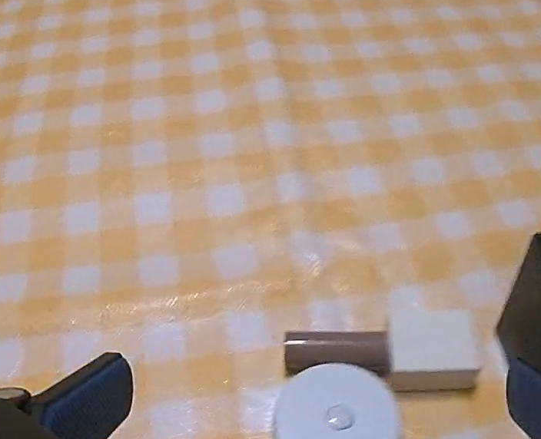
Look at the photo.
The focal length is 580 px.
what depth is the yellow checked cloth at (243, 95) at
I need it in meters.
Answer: About 0.360 meters from the camera.
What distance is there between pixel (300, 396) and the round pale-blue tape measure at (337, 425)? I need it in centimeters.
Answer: Straight line: 2.0 centimeters.
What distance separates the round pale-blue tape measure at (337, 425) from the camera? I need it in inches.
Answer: It's roughly 8.6 inches from the lens.
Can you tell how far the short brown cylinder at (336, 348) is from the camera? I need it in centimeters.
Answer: I'd estimate 24.1 centimeters.
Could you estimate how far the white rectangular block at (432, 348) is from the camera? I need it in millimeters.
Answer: 237 millimeters from the camera.
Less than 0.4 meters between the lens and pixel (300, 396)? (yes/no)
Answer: Yes
